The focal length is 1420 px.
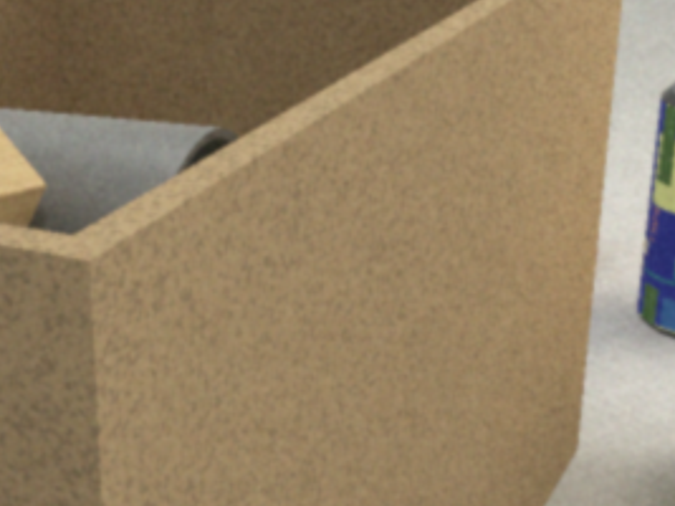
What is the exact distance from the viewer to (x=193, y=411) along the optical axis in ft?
0.867

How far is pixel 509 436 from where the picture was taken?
50.5cm

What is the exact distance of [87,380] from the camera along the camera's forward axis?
229mm

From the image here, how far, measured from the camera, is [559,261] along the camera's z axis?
53.4 cm

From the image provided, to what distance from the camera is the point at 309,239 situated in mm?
305

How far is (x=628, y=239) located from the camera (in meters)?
0.877

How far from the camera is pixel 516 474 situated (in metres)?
0.526
